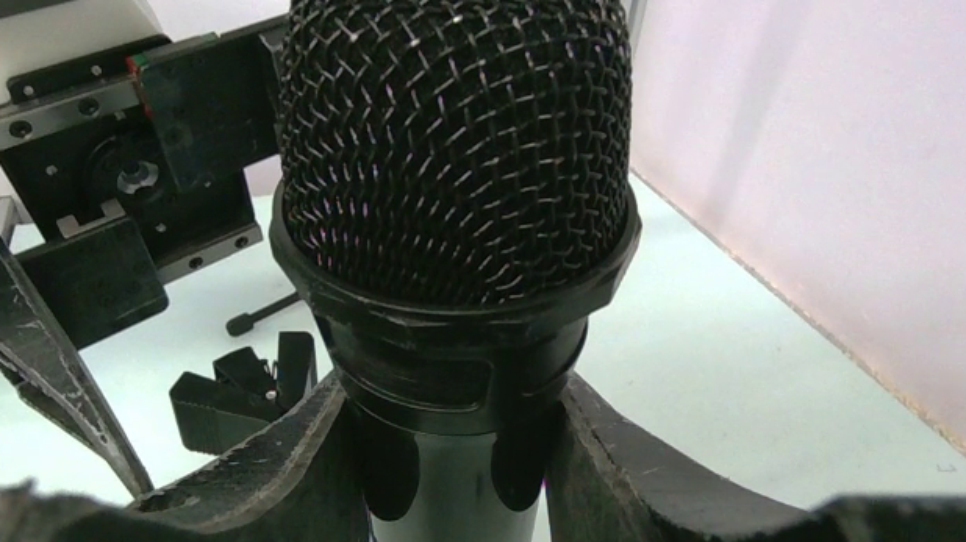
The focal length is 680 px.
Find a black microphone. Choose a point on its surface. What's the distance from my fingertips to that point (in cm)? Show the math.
Where the fingertips would meet: at (455, 374), depth ≈ 14.9 cm
Black microphone: at (454, 231), depth ≈ 8.1 cm
Forward = object depth - fingertip depth = 8.1 - 14.9 = -6.8 cm
Right of the fingertips ≈ 0.0 cm
Down from the fingertips ≈ -2.5 cm
Distance = √(forward² + right² + down²) = √((-6.8)² + 0.0² + (-2.5)²) = 7.2 cm
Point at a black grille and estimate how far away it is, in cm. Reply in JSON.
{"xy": [458, 50], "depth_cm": 7.2}
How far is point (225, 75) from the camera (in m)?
0.221
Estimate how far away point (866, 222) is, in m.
0.586
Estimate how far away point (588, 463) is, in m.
0.092
